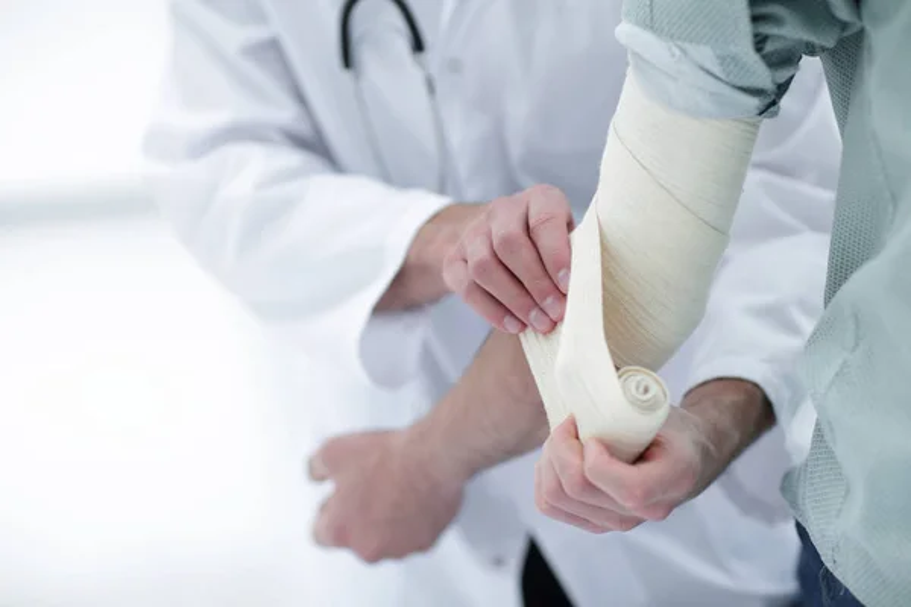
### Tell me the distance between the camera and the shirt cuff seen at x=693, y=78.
Estimated at 1.047 m.

